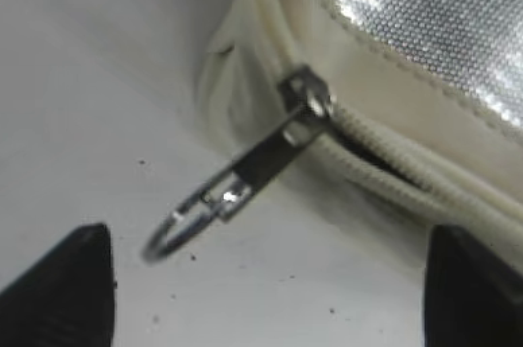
Splitting the picture with one vertical line so the slider near (303, 97) and the zipper near (401, 172) land on different sides, which side gets the slider near (303, 97): right or left?
Left.
Split the photo with one vertical cut so the slider near (303, 97) and the zipper near (401, 172) land in different parts: is the slider near (303, 97) in the left or right part?
Left.
